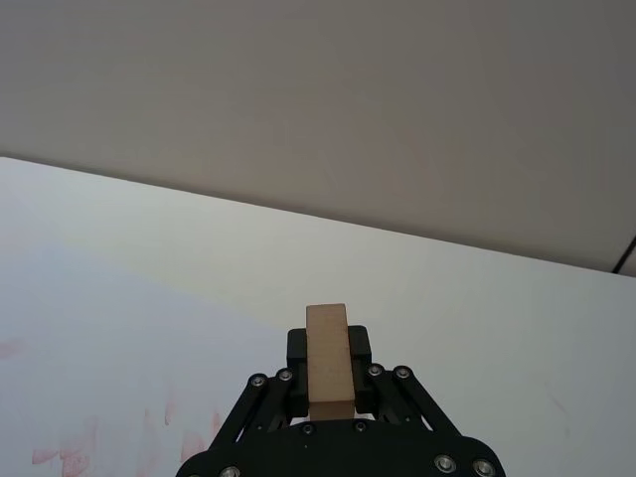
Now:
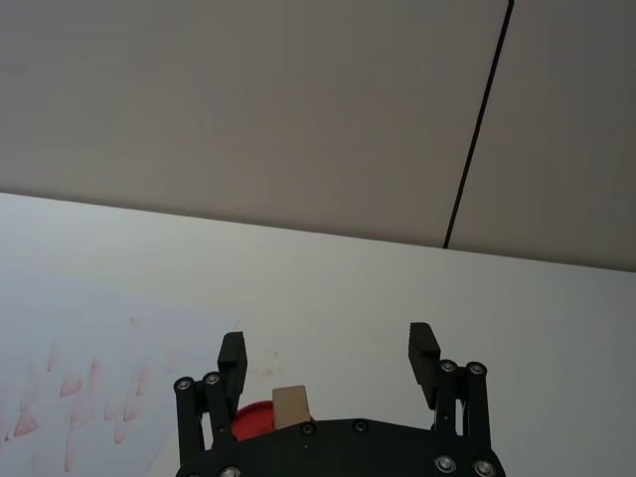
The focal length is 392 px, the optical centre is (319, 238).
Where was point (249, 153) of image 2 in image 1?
[376, 149]
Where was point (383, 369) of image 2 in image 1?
[568, 462]
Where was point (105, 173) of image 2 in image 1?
[204, 162]
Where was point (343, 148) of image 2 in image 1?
[498, 149]
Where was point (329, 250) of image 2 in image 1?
[470, 277]
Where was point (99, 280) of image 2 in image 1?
[207, 301]
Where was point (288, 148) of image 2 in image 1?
[426, 146]
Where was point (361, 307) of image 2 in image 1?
[522, 362]
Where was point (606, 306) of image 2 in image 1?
out of view
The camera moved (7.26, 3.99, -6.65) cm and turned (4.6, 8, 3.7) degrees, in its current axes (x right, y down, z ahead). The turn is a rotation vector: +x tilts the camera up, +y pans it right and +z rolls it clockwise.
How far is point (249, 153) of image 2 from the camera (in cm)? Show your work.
Match in image 1: (376, 149)
Lens distortion: small
Corrected for the turn = (376, 149) rotated by (-4.6, -8, -3.7) degrees = (316, 181)
Shift in x = 316 − 249 = 67 px
Pixels from centre = 316 − 319 = -3 px
Depth = (focal length × move right − pixels from centre × move ahead) ÷ shift = (392 × 7.26 − (-3) × (-6.65)) ÷ 67 = (2845.92 − 19.95) ÷ 67 = 2825.97 ÷ 67 = 42.2 cm
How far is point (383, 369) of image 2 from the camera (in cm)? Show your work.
Match in image 1: (568, 462)
Lens distortion: small
Corrected for the turn = (568, 462) rotated by (-4.6, -8, -3.7) degrees = (520, 471)
Shift in x = 520 − 383 = 137 px
Pixels from centre = 520 − 319 = 201 px
Depth = (focal length × move right − pixels from centre × move ahead) ÷ shift = (392 × 7.26 − 201 × (-6.65)) ÷ 137 = (2845.92 − (-1336.65)) ÷ 137 = 4182.57 ÷ 137 = 30.5 cm
